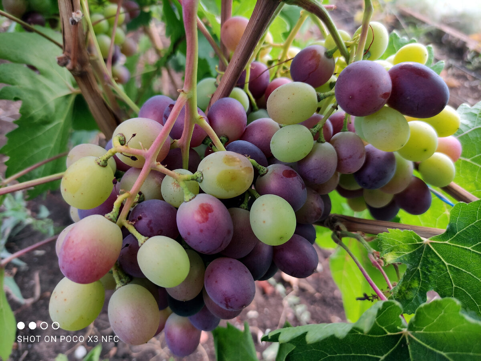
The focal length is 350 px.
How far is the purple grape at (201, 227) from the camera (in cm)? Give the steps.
Edge pixels: (205, 193), (205, 254)
Actual size ≈ 2.5 cm
Apparent size = 254 - 193 = 61 px
Distance = focal length * actual size / apparent size = 350 * 2.5 / 61 = 14.3 cm
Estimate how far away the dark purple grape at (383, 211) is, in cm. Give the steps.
Edge pixels: (370, 214), (399, 208)
Actual size ≈ 2.0 cm
Apparent size = sqrt((399 - 370)^2 + (214 - 208)^2) = 30 px
Distance = focal length * actual size / apparent size = 350 * 2.0 / 30 = 23.3 cm
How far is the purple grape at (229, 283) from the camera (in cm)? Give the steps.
Edge pixels: (229, 257), (229, 310)
Actual size ≈ 2.3 cm
Apparent size = 310 - 257 = 53 px
Distance = focal length * actual size / apparent size = 350 * 2.3 / 53 = 15.2 cm
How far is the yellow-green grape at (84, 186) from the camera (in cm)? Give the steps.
Edge pixels: (60, 184), (113, 184)
Actual size ≈ 2.2 cm
Apparent size = 113 - 60 = 53 px
Distance = focal length * actual size / apparent size = 350 * 2.2 / 53 = 14.5 cm
